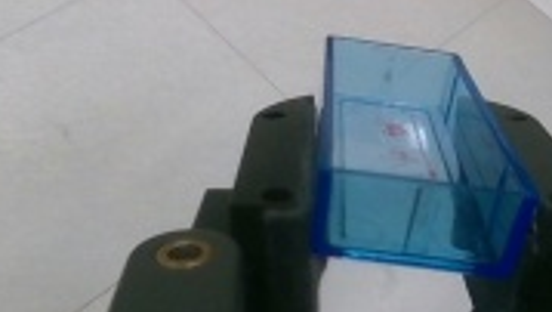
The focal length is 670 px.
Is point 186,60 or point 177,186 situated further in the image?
point 186,60

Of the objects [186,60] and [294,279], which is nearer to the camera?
[294,279]

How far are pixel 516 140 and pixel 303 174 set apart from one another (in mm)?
34

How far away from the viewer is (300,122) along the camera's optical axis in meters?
0.11

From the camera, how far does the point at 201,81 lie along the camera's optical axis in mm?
220

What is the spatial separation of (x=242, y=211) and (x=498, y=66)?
0.566 ft

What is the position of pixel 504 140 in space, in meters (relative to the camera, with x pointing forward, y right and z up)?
(0.097, 0.034, 0.002)

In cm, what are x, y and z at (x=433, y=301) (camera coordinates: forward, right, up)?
(18.3, 4.5, -4.1)

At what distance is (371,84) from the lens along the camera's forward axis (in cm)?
13.1

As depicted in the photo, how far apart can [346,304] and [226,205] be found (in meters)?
0.10

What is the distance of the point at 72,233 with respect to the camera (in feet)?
0.62

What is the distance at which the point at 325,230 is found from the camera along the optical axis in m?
0.09

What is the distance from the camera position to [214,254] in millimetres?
79

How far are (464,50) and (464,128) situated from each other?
0.419ft

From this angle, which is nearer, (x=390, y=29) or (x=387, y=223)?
(x=387, y=223)

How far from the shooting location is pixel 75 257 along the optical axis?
18.4 cm

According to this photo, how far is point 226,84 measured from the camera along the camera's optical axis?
220mm
